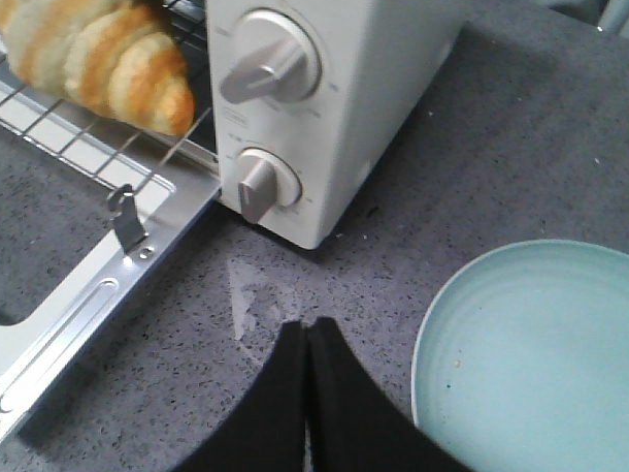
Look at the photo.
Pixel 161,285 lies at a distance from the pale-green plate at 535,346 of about 226 mm.
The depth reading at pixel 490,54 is 454 mm.
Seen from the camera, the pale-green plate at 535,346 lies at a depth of 305 mm.
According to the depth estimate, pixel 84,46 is 233 mm from the camera.
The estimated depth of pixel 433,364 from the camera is 290 mm.
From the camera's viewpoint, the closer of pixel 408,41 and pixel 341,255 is pixel 408,41.
